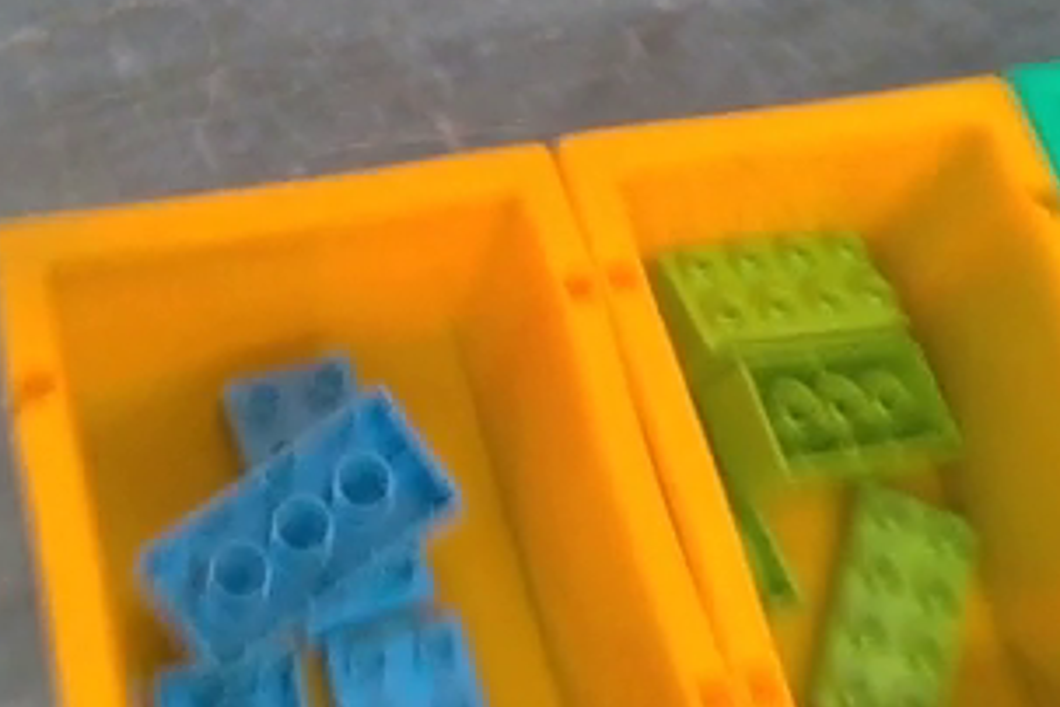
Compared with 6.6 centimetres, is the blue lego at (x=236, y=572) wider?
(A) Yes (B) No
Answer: (B) No
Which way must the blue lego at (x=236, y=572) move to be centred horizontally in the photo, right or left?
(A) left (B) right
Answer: (B) right
